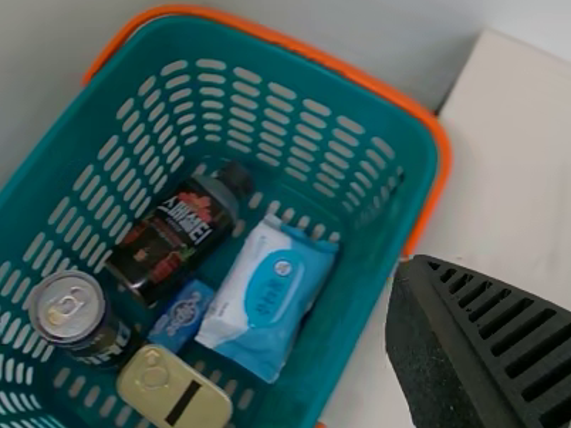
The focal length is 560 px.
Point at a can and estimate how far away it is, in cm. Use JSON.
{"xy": [78, 314], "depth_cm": 40.1}
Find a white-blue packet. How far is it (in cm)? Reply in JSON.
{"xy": [270, 296], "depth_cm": 50.7}
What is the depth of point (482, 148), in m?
0.464
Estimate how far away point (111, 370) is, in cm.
50.8
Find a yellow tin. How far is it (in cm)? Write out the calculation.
Pixel: (175, 397)
Opposite edges: (153, 424), (195, 370)
Apparent size = sqrt((195 - 153)^2 + (424 - 370)^2) = 68 px
Real size: about 5.7 cm
Distance = focal length * real size / apparent size = 560 * 5.7 / 68 = 46.9 cm
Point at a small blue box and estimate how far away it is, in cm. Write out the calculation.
Pixel: (182, 314)
Opposite edges: (169, 306), (197, 327)
Apparent size = sqrt((197 - 169)^2 + (327 - 306)^2) = 35 px
Real size: about 3.4 cm
Distance = focal length * real size / apparent size = 560 * 3.4 / 35 = 54.4 cm
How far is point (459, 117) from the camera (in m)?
0.474
